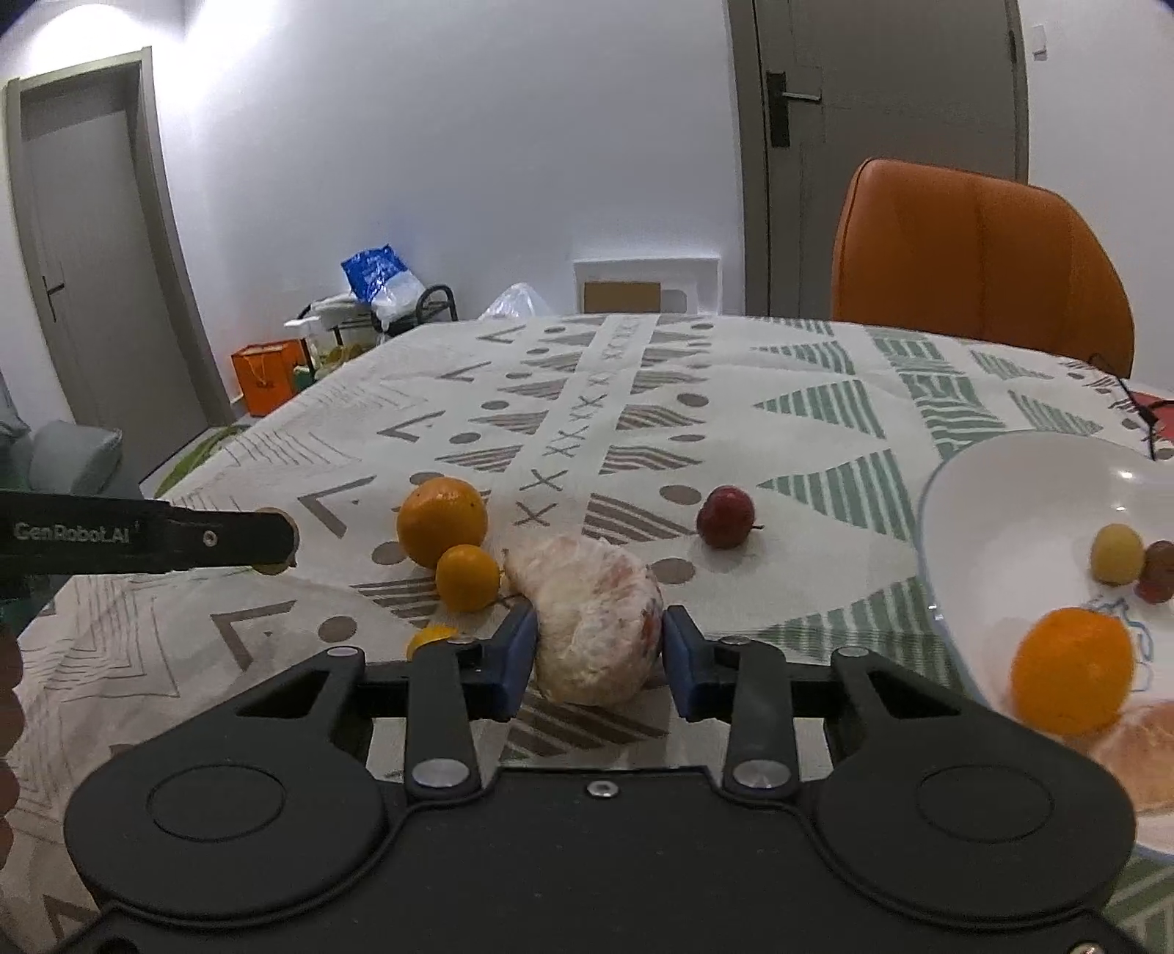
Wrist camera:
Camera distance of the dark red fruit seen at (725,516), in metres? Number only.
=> 0.213
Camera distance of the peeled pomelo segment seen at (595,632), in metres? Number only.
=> 0.132
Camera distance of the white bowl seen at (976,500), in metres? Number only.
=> 0.182
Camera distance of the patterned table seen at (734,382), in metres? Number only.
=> 0.338
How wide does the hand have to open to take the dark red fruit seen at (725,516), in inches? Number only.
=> 1.0
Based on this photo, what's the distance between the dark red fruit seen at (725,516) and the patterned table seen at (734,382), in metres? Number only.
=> 0.151
